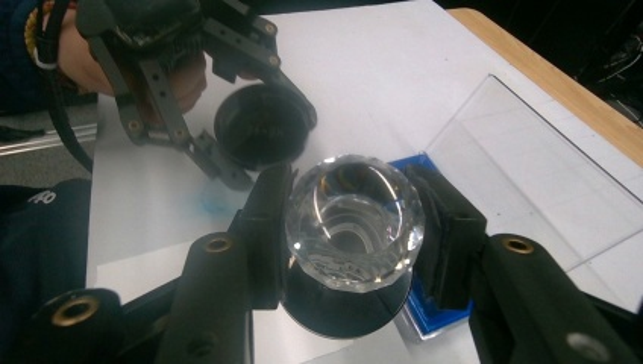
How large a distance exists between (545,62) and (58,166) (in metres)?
1.386

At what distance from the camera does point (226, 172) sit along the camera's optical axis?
190 mm

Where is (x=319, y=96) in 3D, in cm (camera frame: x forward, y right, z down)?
(36.2, -0.2, -9.4)

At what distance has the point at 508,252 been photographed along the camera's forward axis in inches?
2.65

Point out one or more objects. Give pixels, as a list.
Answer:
- faceted glass jar (354, 220)

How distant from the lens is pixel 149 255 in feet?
0.765

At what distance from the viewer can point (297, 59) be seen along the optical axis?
1.319 ft

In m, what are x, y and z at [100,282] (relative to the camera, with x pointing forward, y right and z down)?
(0.219, -0.147, 0.068)

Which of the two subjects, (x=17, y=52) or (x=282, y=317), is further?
(x=17, y=52)

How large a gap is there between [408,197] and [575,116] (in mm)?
403

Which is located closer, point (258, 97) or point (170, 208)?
point (258, 97)

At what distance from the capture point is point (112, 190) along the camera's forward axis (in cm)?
26.6

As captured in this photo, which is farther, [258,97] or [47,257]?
[47,257]

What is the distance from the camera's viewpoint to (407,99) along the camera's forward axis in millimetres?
371

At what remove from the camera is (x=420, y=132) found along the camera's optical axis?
0.338 meters

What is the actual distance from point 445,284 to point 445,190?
2.4cm

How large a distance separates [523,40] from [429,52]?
119.1cm

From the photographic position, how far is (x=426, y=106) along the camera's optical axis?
36.5 cm
